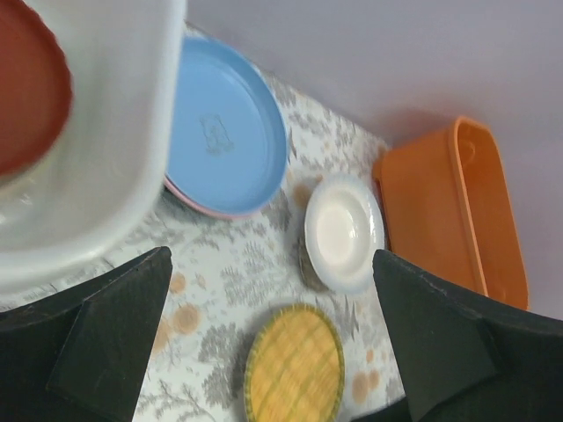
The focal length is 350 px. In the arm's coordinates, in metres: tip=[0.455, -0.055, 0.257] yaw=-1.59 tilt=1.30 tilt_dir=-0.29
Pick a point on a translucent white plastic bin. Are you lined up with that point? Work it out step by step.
Translucent white plastic bin: pixel (98, 182)
Where the gripper would land if lowered vertically: (94, 290)
Error right in the image ≈ -0.031 m
Error up in the image ≈ 0.072 m
Image right, in the arm's axes = (cos(yaw), sin(yaw)) = (cos(-1.59), sin(-1.59)) = (-0.019, -1.000)
Image up, in the arm's axes = (-sin(yaw), cos(yaw)) = (1.000, -0.019)
Move = error right × image right + error up × image up = -0.031 × (-0.019, -1.000) + 0.072 × (1.000, -0.019) = (0.073, 0.030) m
Target = tip + move = (0.455, -0.055) + (0.073, 0.030) = (0.528, -0.025) m
Distance to move = √(0.073² + 0.030²) = 0.079 m
Lined up (within 0.02 m)? 0.079 ≥ 0.02, so no
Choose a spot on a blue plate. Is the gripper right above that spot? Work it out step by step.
Blue plate: pixel (227, 162)
Where the gripper would land if lowered vertically: (94, 290)
Error right in the image ≈ 0.111 m
Error up in the image ≈ 0.153 m
Image right, in the arm's axes = (cos(yaw), sin(yaw)) = (cos(-1.59), sin(-1.59)) = (-0.019, -1.000)
Image up, in the arm's axes = (-sin(yaw), cos(yaw)) = (1.000, -0.019)
Move = error right × image right + error up × image up = 0.111 × (-0.019, -1.000) + 0.153 × (1.000, -0.019) = (0.151, -0.114) m
Target = tip + move = (0.455, -0.055) + (0.151, -0.114) = (0.606, -0.169) m
Distance to move = √(0.151² + (-0.114)²) = 0.189 m
Lined up (within 0.02 m)? 0.189 ≥ 0.02, so no
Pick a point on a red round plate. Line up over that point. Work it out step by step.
Red round plate: pixel (36, 90)
Where the gripper would land if lowered vertically: (94, 290)
Error right in the image ≈ -0.081 m
Error up in the image ≈ 0.145 m
Image right, in the arm's axes = (cos(yaw), sin(yaw)) = (cos(-1.59), sin(-1.59)) = (-0.019, -1.000)
Image up, in the arm's axes = (-sin(yaw), cos(yaw)) = (1.000, -0.019)
Move = error right × image right + error up × image up = -0.081 × (-0.019, -1.000) + 0.145 × (1.000, -0.019) = (0.147, 0.078) m
Target = tip + move = (0.455, -0.055) + (0.147, 0.078) = (0.602, 0.023) m
Distance to move = √(0.147² + 0.078²) = 0.166 m
Lined up before the move (within 0.02 m)? 0.166 ≥ 0.02, so no
